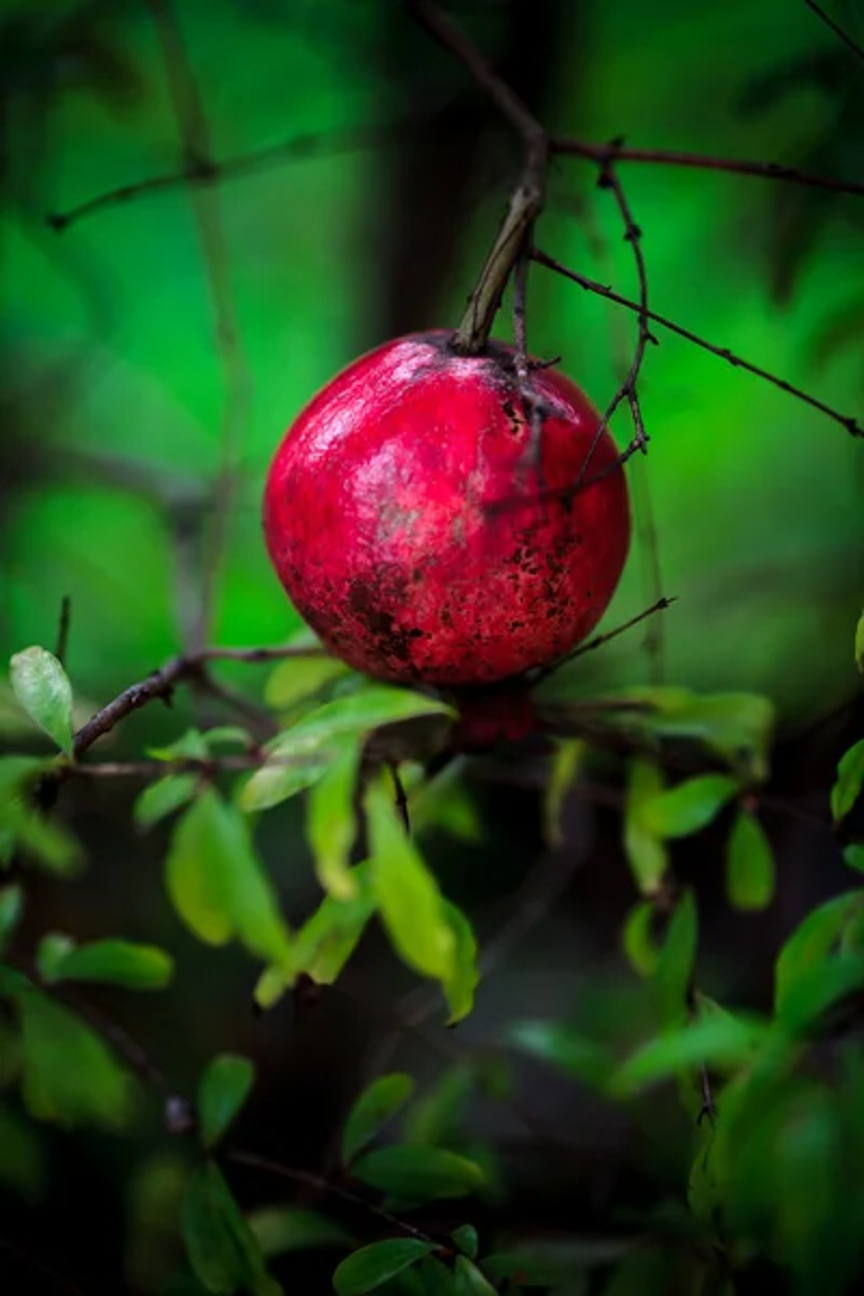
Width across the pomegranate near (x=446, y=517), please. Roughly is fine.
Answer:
0.08 m
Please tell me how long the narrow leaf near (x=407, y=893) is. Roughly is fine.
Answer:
0.04 m
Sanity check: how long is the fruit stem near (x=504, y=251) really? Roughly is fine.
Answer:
0.06 m
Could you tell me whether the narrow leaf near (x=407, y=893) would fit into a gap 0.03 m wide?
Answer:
Yes
